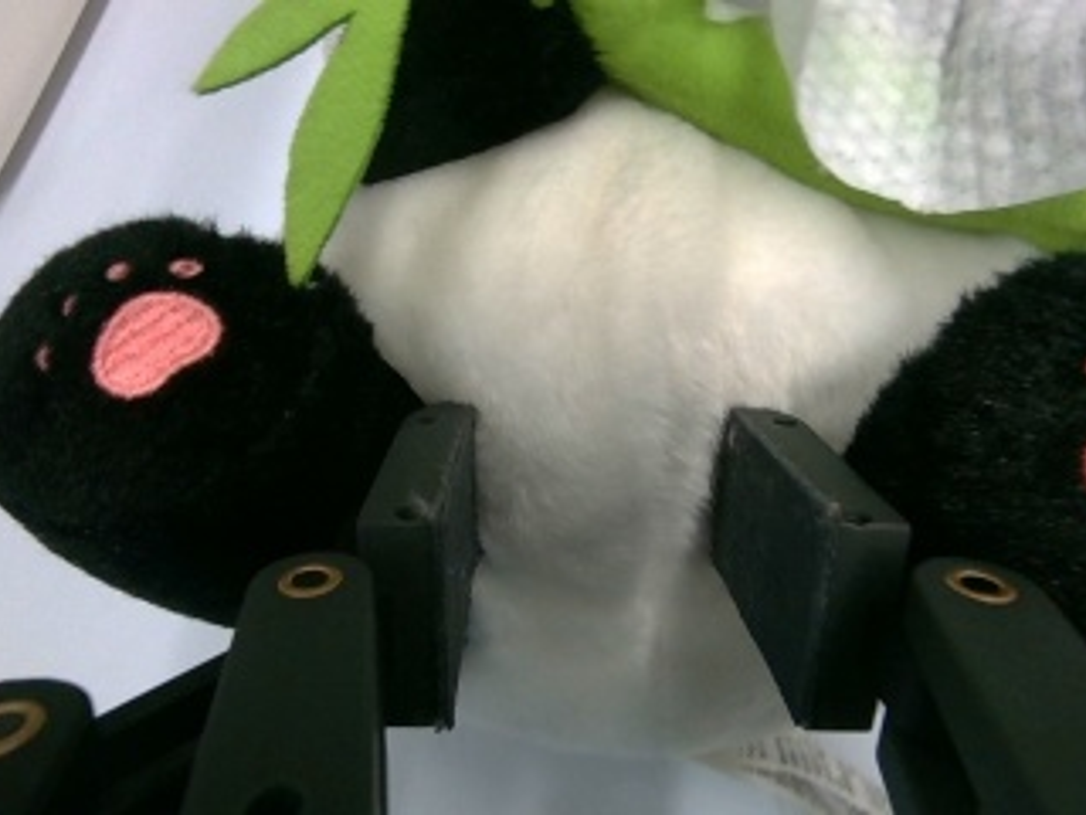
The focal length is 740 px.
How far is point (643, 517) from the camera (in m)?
0.101
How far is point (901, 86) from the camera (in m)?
0.110
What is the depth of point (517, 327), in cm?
10.2
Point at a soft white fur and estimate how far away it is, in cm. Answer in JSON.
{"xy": [609, 283], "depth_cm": 10.3}
